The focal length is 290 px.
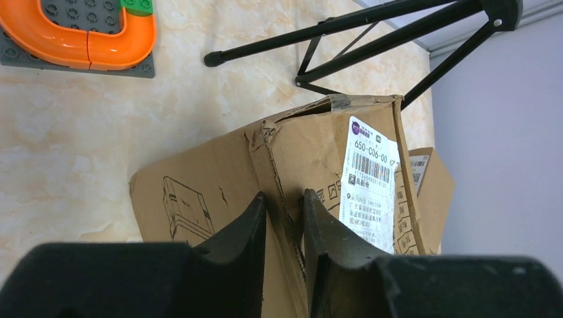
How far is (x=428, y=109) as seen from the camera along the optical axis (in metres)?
0.80

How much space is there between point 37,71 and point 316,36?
0.913 ft

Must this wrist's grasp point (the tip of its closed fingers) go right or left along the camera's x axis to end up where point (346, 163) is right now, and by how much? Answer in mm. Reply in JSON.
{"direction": "right", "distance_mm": 36}

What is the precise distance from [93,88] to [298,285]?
293 mm

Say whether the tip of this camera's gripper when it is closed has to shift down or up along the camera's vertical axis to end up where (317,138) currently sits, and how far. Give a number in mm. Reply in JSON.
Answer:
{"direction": "up", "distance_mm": 31}

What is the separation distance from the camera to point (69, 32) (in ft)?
0.87

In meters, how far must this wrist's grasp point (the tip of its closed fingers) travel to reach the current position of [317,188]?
0.02

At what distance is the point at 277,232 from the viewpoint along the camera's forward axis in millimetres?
141

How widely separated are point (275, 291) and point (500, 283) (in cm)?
13.3

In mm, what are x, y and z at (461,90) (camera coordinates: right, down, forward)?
(495, -194, 803)

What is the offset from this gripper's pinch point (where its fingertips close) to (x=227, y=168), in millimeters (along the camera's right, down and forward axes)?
(-33, -14, 12)

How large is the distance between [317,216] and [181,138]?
28.4 cm

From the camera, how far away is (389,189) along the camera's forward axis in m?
0.21

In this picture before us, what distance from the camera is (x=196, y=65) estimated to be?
37.1 centimetres

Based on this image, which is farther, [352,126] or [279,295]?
[352,126]

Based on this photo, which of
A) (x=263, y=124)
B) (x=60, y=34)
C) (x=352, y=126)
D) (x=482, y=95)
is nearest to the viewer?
(x=263, y=124)

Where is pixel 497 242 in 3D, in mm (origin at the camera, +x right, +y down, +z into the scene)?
(534, 212, 717)

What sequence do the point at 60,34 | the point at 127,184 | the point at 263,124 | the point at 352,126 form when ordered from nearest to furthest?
the point at 263,124
the point at 352,126
the point at 60,34
the point at 127,184

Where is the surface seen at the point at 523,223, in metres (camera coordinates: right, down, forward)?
(0.570, 0.155, 0.680)

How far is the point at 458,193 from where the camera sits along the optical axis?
79.4cm

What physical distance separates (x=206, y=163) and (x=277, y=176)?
0.198 ft

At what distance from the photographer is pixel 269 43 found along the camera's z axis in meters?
0.34

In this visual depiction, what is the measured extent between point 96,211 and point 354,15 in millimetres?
331

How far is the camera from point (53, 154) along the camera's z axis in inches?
10.64

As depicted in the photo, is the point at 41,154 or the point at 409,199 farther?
the point at 41,154

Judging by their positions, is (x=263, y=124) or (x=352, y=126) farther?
(x=352, y=126)

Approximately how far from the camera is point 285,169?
141 millimetres
